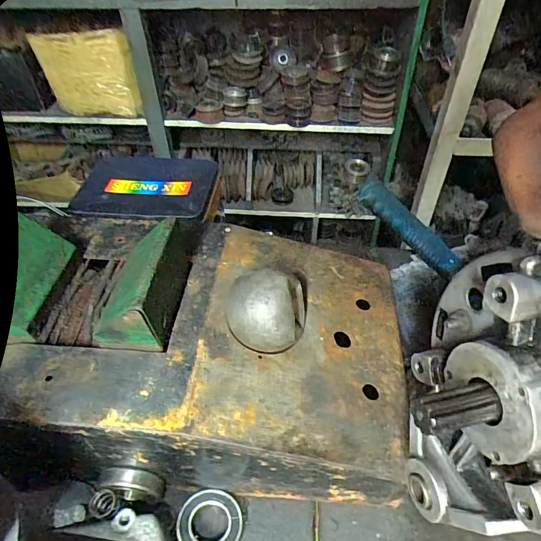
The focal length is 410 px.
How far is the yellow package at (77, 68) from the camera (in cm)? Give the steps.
Endpoints: (26, 34), (142, 114)
Real size: about 34.5 cm
Size in the image = sqrt((142 - 26)^2 + (114 - 34)^2) = 141 px
Distance = focal length * real size / size in the image = 410 * 34.5 / 141 = 100.3 cm
